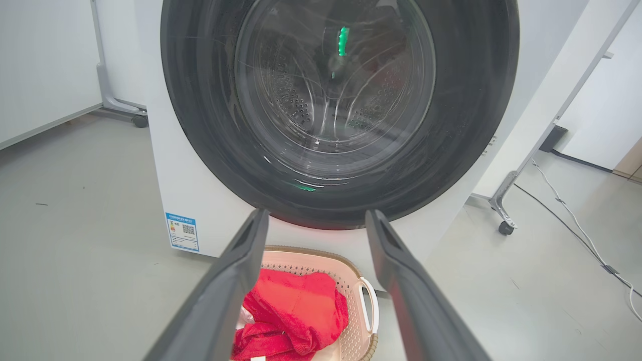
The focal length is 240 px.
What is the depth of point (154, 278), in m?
0.489
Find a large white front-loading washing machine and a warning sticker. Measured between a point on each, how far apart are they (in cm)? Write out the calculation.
Large white front-loading washing machine: pixel (328, 101), depth ≈ 41.2 cm
Warning sticker: pixel (181, 224), depth ≈ 52.9 cm
Difference in the image plane ≈ 39.4 cm
Depth difference = 52.9 - 41.2 = 11.7 cm
Straight-line distance = sqrt(difference in the image plane^2 + depth difference^2) = sqrt(39.4^2 + 11.7^2) = 41.1 cm
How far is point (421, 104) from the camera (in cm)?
37.1
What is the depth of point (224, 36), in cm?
33.9
